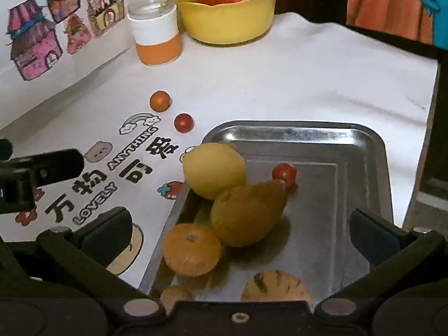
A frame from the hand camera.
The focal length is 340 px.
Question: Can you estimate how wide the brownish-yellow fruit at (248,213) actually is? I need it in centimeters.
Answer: 6.4 centimeters.

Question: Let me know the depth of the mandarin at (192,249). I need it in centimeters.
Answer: 25.6 centimeters.

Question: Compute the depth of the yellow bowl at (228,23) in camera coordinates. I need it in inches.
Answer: 21.6 inches.

